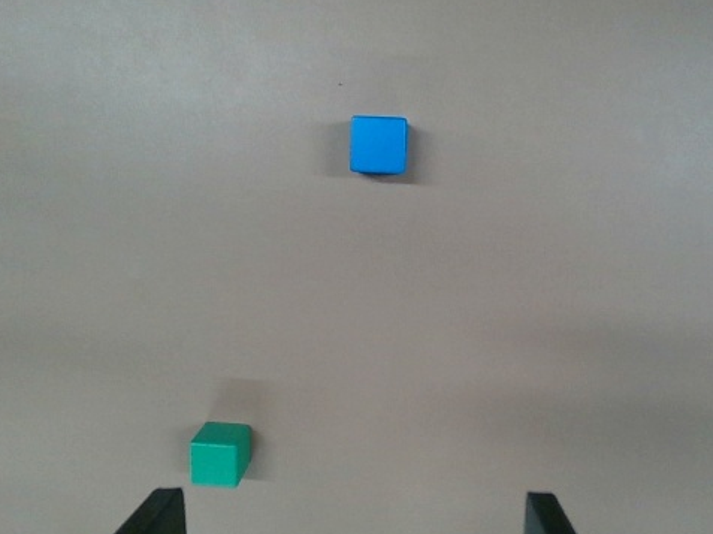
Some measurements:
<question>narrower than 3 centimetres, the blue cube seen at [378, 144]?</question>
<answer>no</answer>
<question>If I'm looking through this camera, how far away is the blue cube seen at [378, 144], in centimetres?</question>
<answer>52.2</answer>
